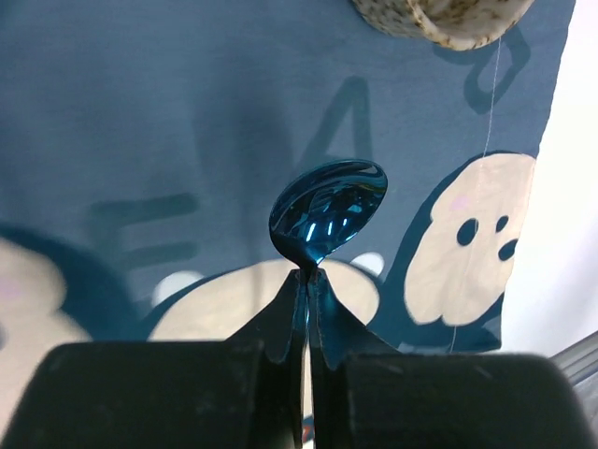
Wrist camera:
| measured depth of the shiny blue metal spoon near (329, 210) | 12.7 cm |
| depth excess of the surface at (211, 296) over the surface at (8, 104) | 6.4 cm |
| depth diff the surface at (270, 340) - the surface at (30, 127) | -4.0 cm |
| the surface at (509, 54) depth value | 18.3 cm |
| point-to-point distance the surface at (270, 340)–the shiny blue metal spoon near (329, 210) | 6.2 cm |
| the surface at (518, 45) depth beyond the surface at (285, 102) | 3.7 cm |
